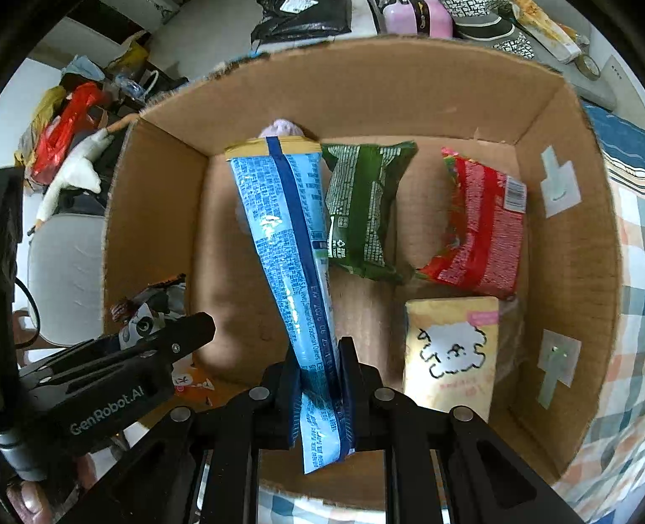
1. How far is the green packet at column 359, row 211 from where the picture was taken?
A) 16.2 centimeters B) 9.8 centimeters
A
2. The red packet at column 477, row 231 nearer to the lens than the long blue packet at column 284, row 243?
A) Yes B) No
B
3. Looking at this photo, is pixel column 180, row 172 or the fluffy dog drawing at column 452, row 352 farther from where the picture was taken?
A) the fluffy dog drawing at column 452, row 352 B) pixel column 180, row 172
B
